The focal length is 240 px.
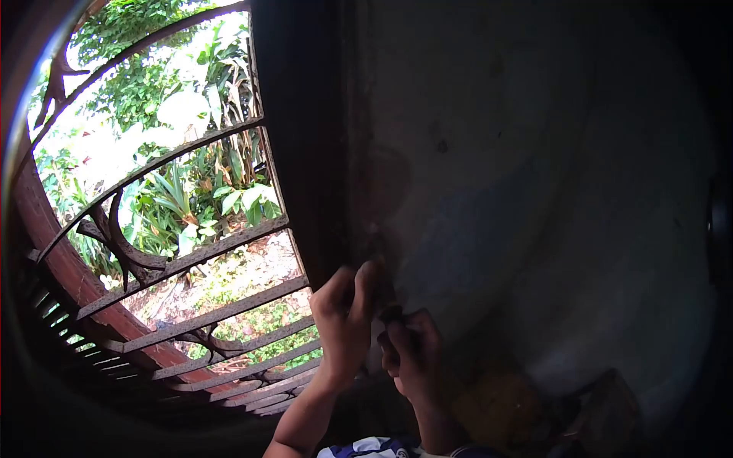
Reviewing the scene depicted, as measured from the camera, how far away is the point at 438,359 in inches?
10.06

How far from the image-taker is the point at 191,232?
1.750m

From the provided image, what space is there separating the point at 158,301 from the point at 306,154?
2.683 meters

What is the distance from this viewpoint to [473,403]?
1.438 metres

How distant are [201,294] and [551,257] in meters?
2.838

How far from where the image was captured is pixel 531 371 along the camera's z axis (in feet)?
3.974

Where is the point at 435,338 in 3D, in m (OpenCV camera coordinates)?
(0.086, 0.134, 0.262)

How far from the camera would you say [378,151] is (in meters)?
0.196

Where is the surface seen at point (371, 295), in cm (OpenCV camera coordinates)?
(0.5, 7.0, 24.5)

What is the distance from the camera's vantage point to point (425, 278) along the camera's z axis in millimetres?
401

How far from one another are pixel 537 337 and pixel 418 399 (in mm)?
1540

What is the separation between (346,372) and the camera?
0.757ft

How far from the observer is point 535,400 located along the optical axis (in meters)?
1.171

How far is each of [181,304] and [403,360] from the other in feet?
8.095

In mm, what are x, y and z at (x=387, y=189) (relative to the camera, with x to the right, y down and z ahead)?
(20, -40, 226)

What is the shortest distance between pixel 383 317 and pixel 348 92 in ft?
0.770

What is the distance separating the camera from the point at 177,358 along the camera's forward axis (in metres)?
0.312
